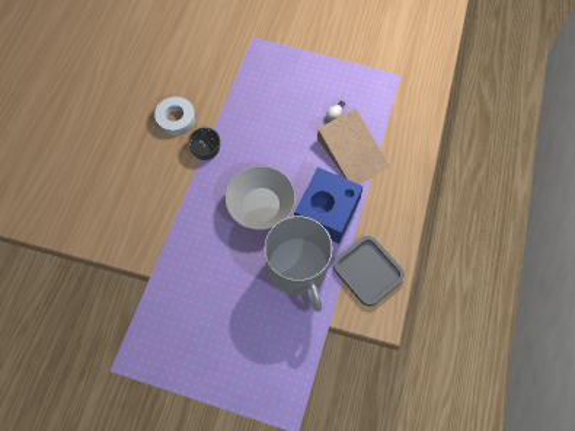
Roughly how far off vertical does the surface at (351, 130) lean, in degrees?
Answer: 71
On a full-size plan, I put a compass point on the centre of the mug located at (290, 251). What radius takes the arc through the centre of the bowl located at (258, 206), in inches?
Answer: 5
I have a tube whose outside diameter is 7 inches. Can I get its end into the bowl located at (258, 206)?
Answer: no
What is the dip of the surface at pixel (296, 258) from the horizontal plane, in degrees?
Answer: 0
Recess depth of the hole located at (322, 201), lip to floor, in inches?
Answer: 1
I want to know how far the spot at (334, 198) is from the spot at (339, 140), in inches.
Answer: 5
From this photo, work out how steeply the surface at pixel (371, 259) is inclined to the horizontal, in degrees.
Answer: 0
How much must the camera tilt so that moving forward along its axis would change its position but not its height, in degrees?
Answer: 67
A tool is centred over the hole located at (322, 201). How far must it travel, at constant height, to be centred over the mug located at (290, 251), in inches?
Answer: 4
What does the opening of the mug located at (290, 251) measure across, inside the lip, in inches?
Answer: 4
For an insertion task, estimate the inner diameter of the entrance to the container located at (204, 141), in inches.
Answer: 2
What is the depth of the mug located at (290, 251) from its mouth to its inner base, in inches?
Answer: 3
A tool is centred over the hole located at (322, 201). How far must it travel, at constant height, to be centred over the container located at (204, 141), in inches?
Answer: 9
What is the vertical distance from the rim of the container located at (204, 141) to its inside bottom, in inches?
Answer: 1
